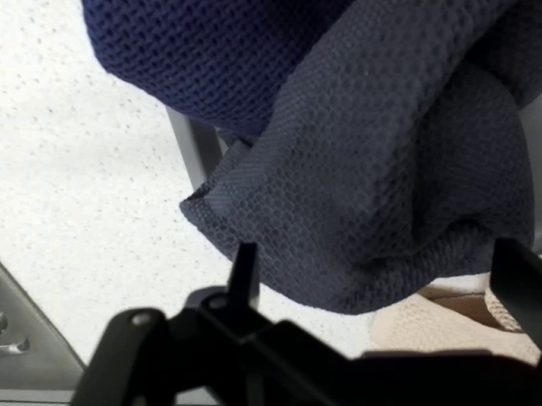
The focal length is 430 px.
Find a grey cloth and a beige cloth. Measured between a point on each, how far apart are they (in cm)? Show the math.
Grey cloth: pixel (375, 189), depth ≈ 15.9 cm
Beige cloth: pixel (444, 319), depth ≈ 31.9 cm
Difference in the image plane ≈ 12.0 cm
Depth difference = 31.9 - 15.9 = 16.0 cm
Total distance = √(difference in the image plane² + depth difference²) = √(12.0² + 16.0²) = 20.0 cm
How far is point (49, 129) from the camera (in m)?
0.284
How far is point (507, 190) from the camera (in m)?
0.184
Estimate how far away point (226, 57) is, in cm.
18.0
